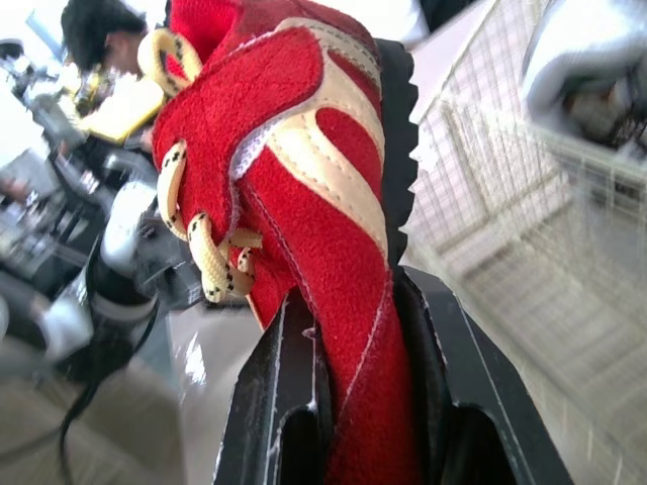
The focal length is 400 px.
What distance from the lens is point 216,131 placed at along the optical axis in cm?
8.0

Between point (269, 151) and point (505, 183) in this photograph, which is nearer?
point (269, 151)

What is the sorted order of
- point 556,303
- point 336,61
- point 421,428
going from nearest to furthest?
1. point 421,428
2. point 336,61
3. point 556,303

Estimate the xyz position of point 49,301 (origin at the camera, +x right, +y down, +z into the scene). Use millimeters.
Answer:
(-225, 48, 322)

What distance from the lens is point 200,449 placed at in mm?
308

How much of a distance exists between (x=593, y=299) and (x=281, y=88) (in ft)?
0.836

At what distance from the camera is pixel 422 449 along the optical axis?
0.061 metres

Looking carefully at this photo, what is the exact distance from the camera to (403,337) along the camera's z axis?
0.069m

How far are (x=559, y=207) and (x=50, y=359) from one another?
15.98 inches

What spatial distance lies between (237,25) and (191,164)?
0.112 ft

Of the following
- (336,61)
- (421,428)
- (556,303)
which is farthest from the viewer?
(556,303)

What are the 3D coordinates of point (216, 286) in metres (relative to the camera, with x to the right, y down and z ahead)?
(-0.025, 0.010, 0.093)

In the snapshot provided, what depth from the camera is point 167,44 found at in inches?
3.88

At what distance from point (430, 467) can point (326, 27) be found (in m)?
0.091

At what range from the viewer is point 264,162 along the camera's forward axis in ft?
0.242

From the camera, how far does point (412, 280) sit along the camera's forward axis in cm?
7.5

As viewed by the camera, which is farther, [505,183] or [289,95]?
[505,183]

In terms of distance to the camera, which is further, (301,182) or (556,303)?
(556,303)

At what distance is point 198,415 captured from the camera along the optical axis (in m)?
0.329

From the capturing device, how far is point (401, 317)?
72 millimetres

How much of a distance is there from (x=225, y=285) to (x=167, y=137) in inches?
1.49

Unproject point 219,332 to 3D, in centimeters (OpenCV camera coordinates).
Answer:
(-10.2, 8.9, 39.1)

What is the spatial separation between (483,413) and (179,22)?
0.356 ft
